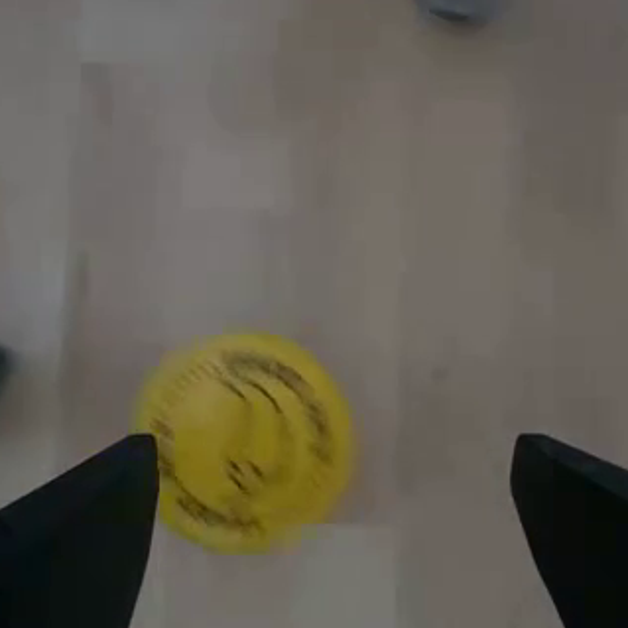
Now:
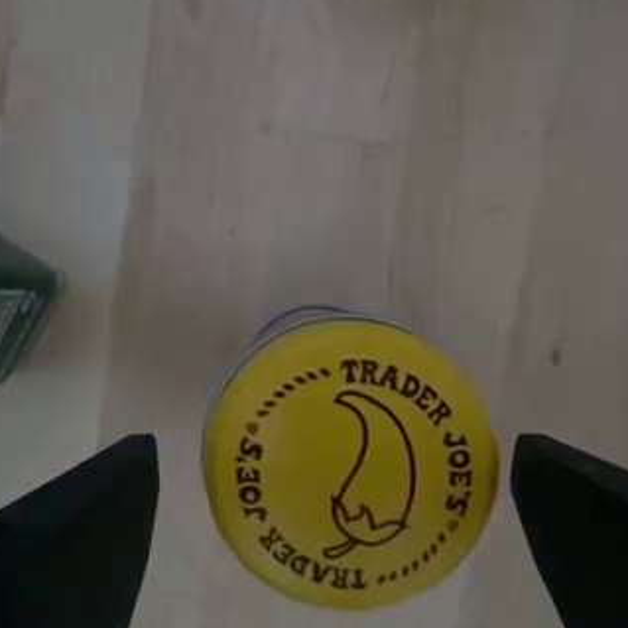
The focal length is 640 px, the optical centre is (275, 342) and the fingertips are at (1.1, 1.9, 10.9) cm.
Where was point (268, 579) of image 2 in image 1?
[196, 538]
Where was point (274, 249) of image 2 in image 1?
[189, 310]
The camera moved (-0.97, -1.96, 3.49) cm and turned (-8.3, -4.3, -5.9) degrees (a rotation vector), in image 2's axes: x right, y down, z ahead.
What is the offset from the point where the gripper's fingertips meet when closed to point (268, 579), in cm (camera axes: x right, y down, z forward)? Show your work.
Same point in image 1: (196, 538)
Lens distortion: small
With the camera's turn undone = (196, 538) rotated by (8.3, 4.3, 5.9) degrees = (232, 433)
Shift in y = 433 − 579 = -146 px
Pixels from centre = 433 − 342 = 91 px
Depth = (focal length × move down − pixels from centre × move ahead) ÷ shift = (640 × (-1.96) − 91 × 3.49) ÷ (-146) = (-1254.4 − 317.59) ÷ (-146) = -1571.99 ÷ (-146) = 10.8 cm
Right of the camera = (x − centre x) × depth ÷ focal length = (268 − 275) × 10.8 ÷ 640 = -0.1 cm
Down from the camera = (y − centre y) × depth ÷ focal length = (579 − 342) × 10.8 ÷ 640 = 4.0 cm
Offset = (right, down, depth) − fingertips = (-0.1, 4.0, 10.8) − (1.1, 1.9, 10.9) = (-1.2, 2.1, -0.1) cm
Between the fingers? no
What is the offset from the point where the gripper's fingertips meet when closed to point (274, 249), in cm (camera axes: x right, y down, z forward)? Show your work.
Same point in image 1: (189, 310)
Lens distortion: small
With the camera's turn undone = (189, 310) rotated by (8.3, 4.3, 5.9) degrees = (245, 210)
Shift in y = 210 − 249 = -39 px
Pixels from centre = 210 − 342 = -132 px
Depth = (focal length × move down − pixels from centre × move ahead) ÷ shift = (640 × (-1.96) − (-132) × 3.49) ÷ (-39) = (-1254.4 − (-460.68)) ÷ (-39) = -793.72 ÷ (-39) = 20.4 cm
Right of the camera = (x − centre x) × depth ÷ focal length = (274 − 275) × 20.4 ÷ 640 = 0.0 cm
Down from the camera = (y − centre y) × depth ÷ focal length = (249 − 342) × 20.4 ÷ 640 = -3.0 cm
Offset = (right, down, depth) − fingertips = (0.0, -3.0, 20.4) − (1.1, 1.9, 10.9) = (-1.1, -4.9, 9.5) cm
Between the fingers? no
